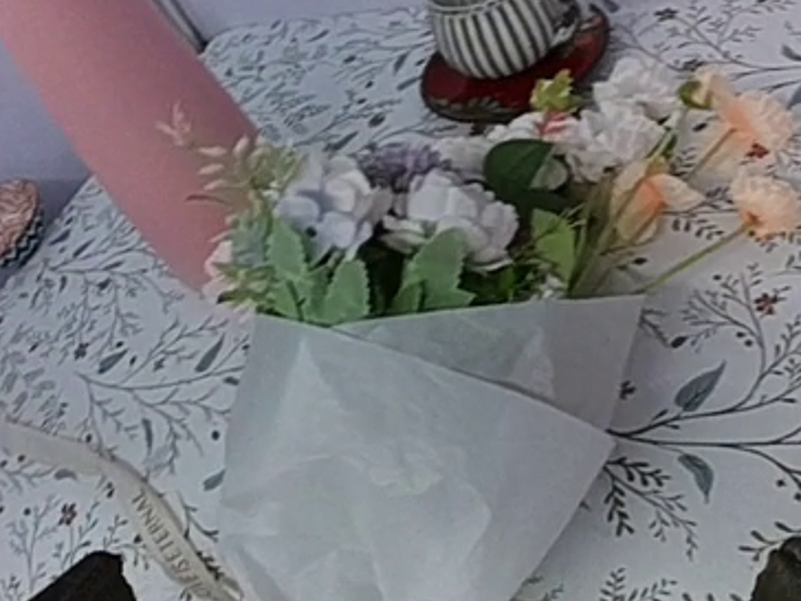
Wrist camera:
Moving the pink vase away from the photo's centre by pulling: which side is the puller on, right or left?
left
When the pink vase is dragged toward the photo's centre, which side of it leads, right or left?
right
